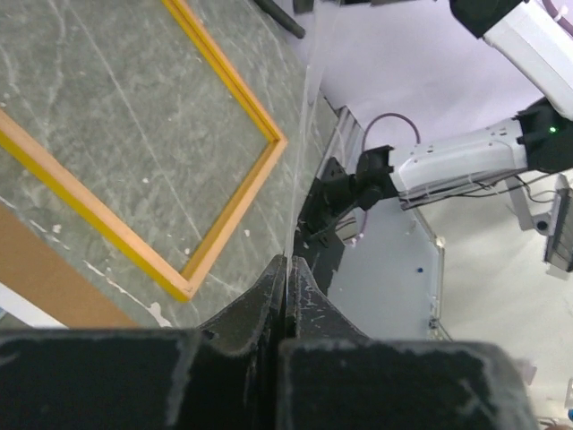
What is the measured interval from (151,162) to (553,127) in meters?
0.509

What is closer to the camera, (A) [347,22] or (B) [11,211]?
(B) [11,211]

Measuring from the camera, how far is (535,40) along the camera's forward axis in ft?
1.336

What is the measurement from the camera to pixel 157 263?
41.7 centimetres

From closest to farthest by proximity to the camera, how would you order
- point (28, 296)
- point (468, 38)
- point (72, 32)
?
1. point (28, 296)
2. point (72, 32)
3. point (468, 38)

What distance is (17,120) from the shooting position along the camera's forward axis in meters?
0.370

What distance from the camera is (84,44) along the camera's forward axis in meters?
0.443

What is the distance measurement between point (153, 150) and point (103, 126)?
0.061 m

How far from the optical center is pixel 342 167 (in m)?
0.803

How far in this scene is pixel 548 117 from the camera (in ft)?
1.599

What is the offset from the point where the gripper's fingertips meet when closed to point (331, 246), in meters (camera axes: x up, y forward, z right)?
(-0.040, 0.553, 0.082)

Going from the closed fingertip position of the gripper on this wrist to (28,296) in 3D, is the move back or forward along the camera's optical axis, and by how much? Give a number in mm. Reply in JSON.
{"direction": "forward", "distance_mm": 184}

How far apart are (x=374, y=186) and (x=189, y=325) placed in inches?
14.39

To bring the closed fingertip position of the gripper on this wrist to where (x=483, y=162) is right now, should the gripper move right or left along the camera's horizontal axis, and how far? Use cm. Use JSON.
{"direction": "right", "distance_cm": 28.5}

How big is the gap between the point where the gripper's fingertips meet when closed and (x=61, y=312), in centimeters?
29.0

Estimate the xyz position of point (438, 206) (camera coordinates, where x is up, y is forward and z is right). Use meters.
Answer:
(0.028, 1.252, 0.504)

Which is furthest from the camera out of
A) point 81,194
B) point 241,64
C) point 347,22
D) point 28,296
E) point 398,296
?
point 398,296

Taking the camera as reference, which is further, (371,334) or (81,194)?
(371,334)

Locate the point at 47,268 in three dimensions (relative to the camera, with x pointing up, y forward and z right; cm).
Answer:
(-4.7, 35.0, -21.1)

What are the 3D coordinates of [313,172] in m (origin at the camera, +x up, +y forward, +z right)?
(0.080, 0.732, 0.053)

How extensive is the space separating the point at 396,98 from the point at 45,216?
2.394 feet

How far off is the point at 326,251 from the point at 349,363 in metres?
0.658

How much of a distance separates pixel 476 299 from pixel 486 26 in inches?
55.80

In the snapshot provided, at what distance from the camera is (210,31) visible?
2.021 ft

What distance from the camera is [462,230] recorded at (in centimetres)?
131.6

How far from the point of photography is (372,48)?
0.796 meters
